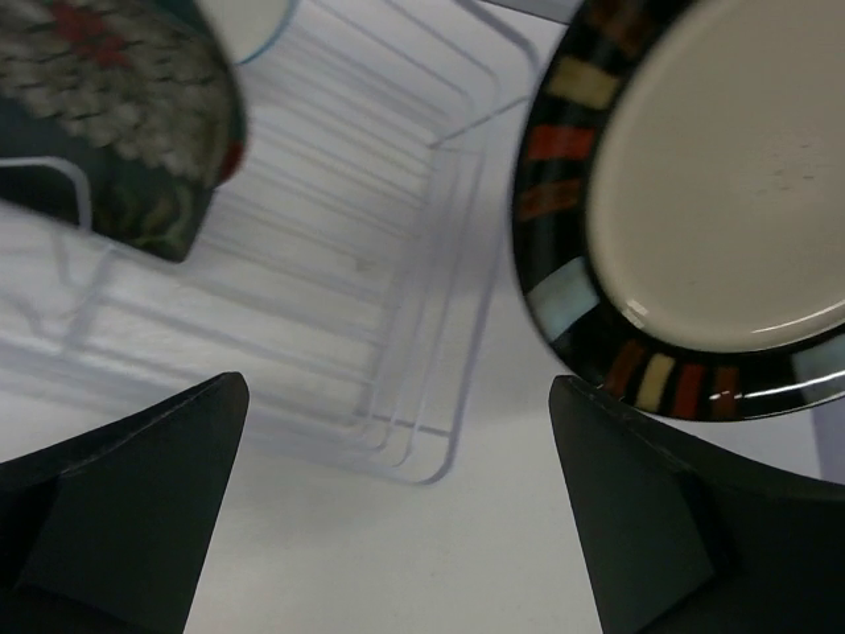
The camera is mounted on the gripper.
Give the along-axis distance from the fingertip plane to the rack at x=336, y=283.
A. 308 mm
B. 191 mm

B.

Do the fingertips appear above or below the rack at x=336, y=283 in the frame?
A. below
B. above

A.

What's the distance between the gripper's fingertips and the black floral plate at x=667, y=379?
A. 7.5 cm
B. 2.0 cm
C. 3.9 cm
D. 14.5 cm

D.

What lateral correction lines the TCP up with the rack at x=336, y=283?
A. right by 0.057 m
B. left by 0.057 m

B.

